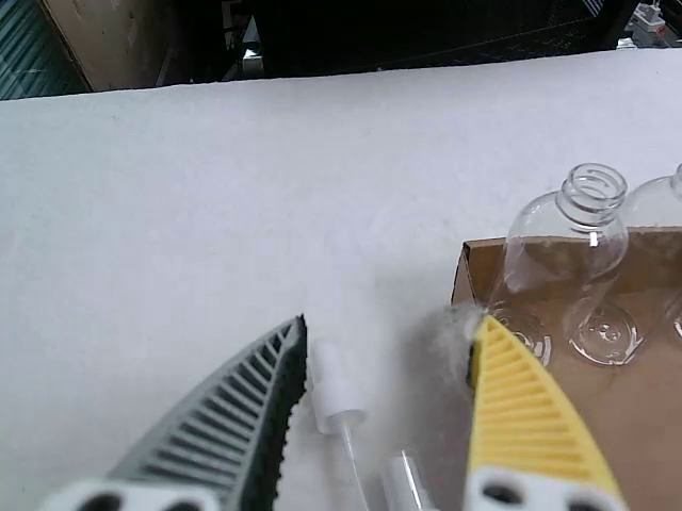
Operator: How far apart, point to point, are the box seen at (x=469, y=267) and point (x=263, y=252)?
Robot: I get 11.5 cm.
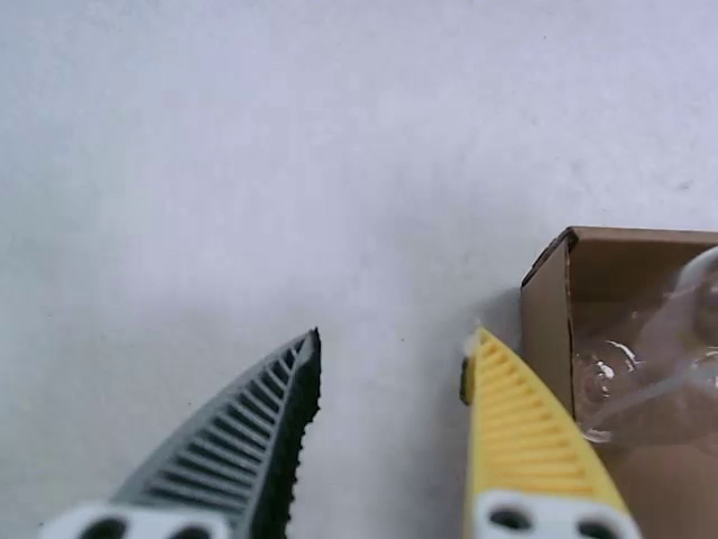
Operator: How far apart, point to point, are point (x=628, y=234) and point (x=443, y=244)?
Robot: I get 7.7 cm.
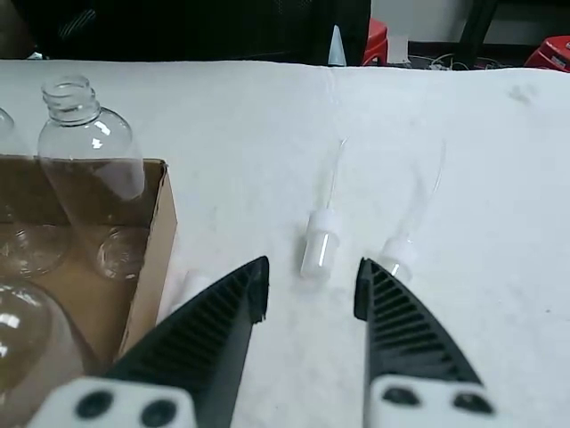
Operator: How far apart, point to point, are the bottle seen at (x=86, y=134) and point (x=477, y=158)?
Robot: I get 30.5 cm.
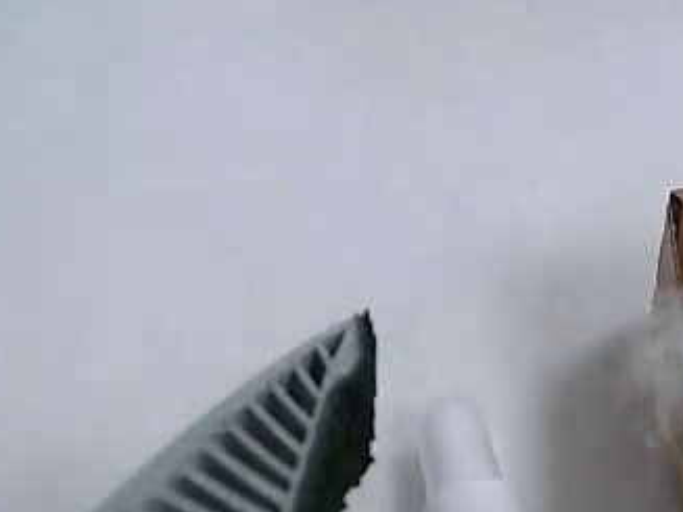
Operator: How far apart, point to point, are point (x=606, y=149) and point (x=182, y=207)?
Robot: I get 12.8 cm.
